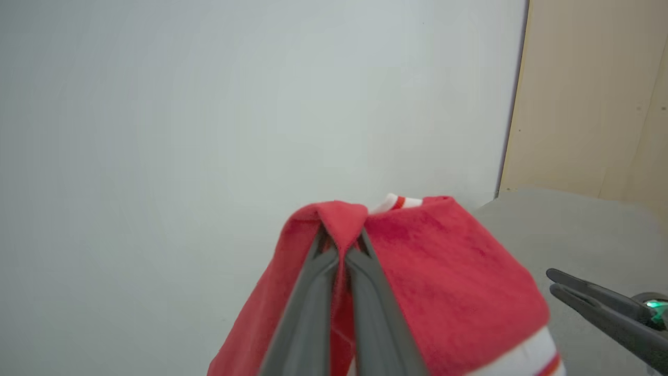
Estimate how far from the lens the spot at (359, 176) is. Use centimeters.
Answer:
77.5 centimeters.
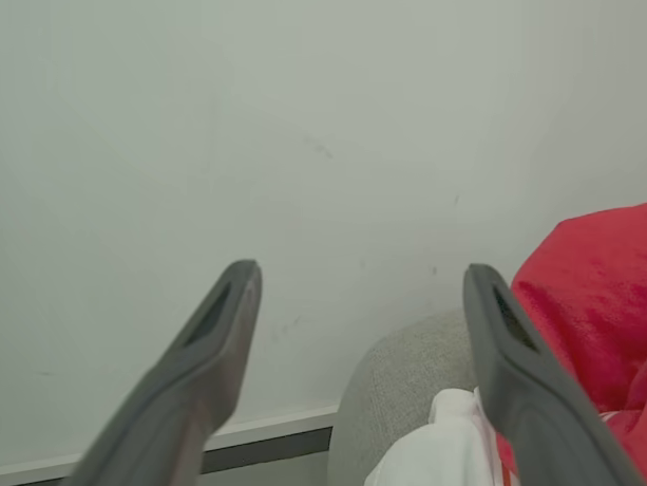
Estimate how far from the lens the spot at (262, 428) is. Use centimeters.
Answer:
68.4 centimeters.
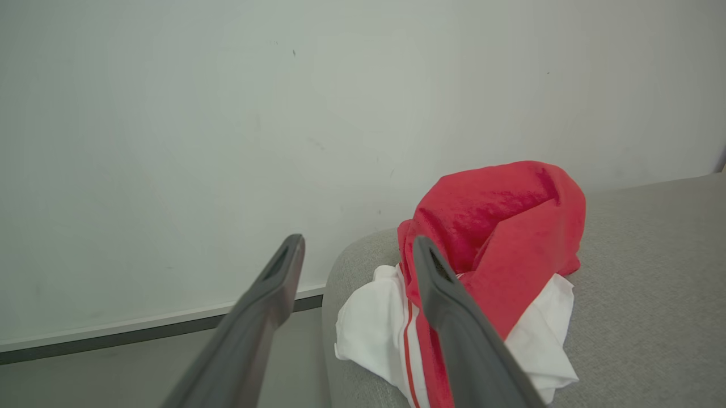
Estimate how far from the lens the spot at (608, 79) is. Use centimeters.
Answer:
62.0 centimeters.
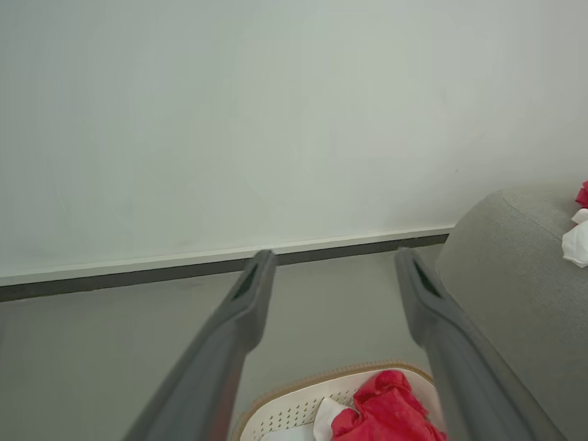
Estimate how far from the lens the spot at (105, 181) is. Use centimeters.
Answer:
53.9 centimeters.
